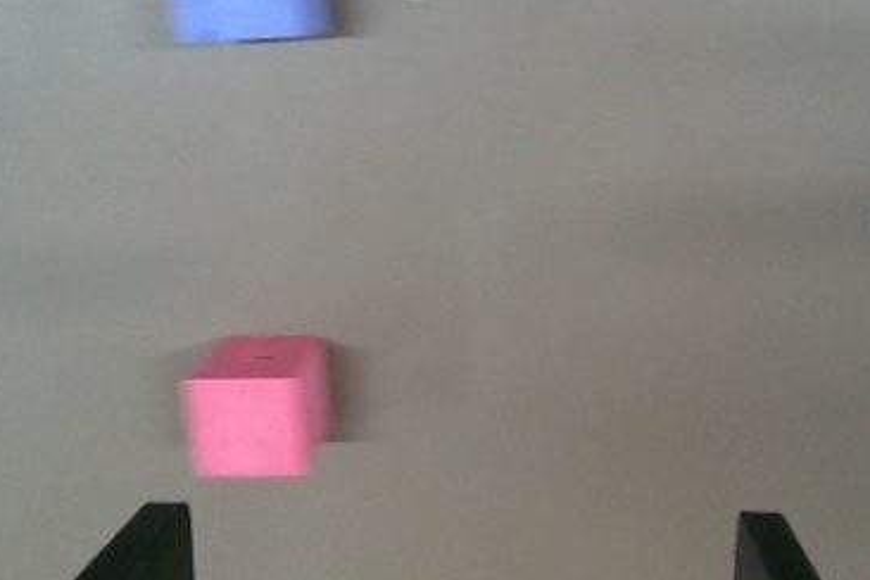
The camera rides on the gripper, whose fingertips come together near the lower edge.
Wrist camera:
tool tip to the red-pink cube at [260, 393] (m) = 0.36
